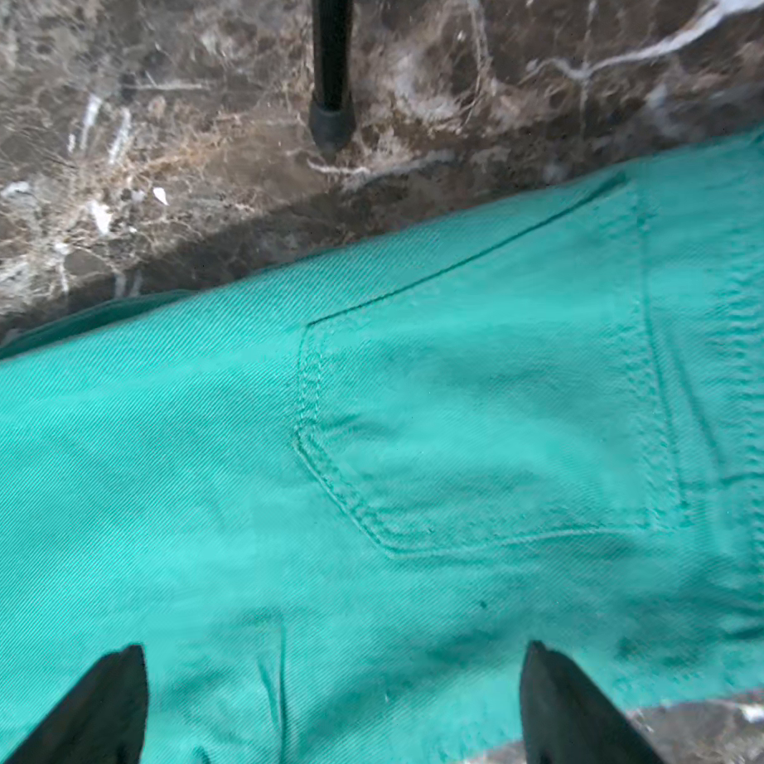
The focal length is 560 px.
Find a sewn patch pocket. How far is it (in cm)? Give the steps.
Location: (480, 422)
Edge pixels: (299, 402), (652, 353)
Apparent span = √((652 - 299)² + (402 - 353)²) = 356 px
True span ≈ 13.5 cm
Distance from the camera = focal length · true span / apparent span = 560 · 13.5 / 356 = 21.2 cm
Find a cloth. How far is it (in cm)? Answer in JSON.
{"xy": [629, 418], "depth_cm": 19.5}
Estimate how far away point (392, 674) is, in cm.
22.9
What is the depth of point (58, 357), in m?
0.263
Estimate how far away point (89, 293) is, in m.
0.266
